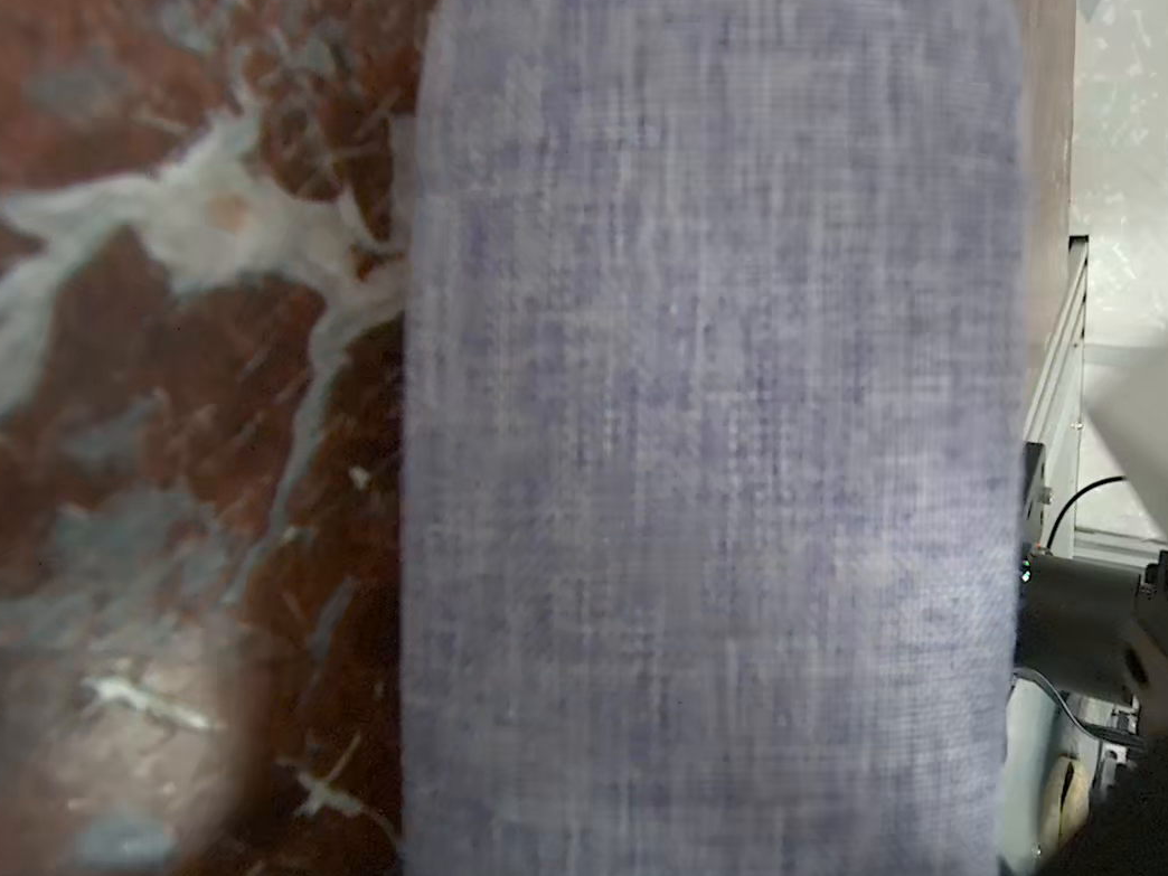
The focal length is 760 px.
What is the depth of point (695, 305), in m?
0.069
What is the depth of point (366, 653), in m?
0.088
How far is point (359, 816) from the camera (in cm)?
9.0
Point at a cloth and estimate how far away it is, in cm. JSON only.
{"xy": [712, 426], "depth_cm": 6.9}
